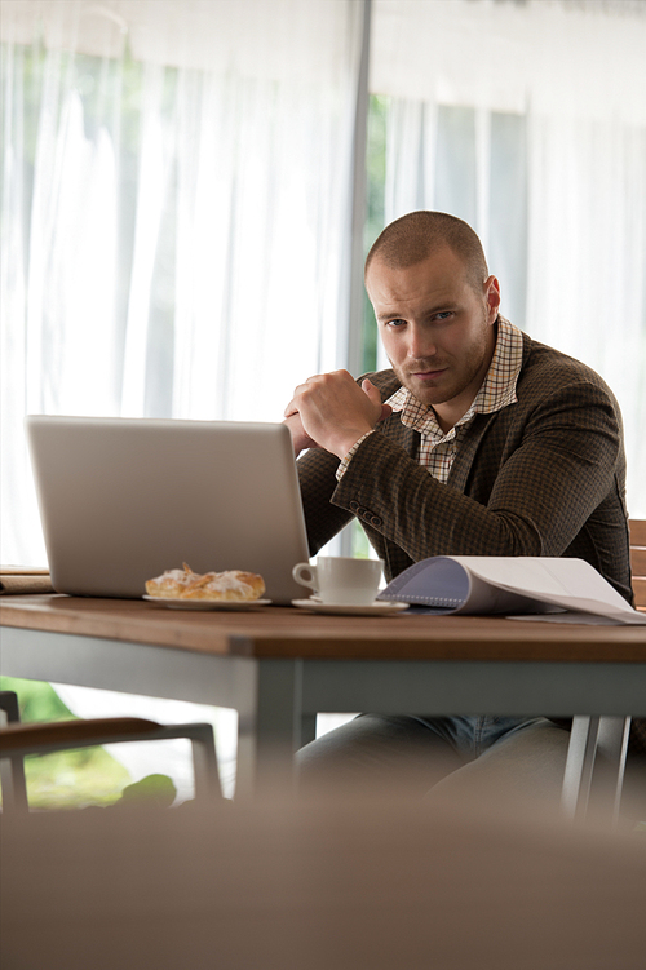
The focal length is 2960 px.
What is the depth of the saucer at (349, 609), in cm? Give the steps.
Opposite edges: (291, 603), (406, 610)
True size: about 13.1 cm
Size in pixels = sqrt((406 - 291)^2 + (610 - 603)^2) = 115 px
Distance = focal length * true size / size in pixels = 2960 * 13.1 / 115 = 337.2 cm
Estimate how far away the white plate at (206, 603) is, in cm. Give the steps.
Opposite edges: (143, 599), (271, 604)
True size: about 14.5 cm
Size in pixels = sqrt((271 - 143)^2 + (604 - 599)^2) = 128 px
Distance = focal length * true size / size in pixels = 2960 * 14.5 / 128 = 335.3 cm
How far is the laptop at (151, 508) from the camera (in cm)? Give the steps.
Opposite edges: (38, 505), (304, 514)
True size: about 31.1 cm
Size in pixels = sqrt((304 - 38)^2 + (514 - 505)^2) = 266 px
Distance = focal length * true size / size in pixels = 2960 * 31.1 / 266 = 346.1 cm
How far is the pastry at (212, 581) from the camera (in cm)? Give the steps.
Opposite edges: (145, 581), (265, 586)
True size: about 13.6 cm
Size in pixels = sqrt((265 - 145)^2 + (586 - 581)^2) = 120 px
Distance = focal length * true size / size in pixels = 2960 * 13.6 / 120 = 335.5 cm
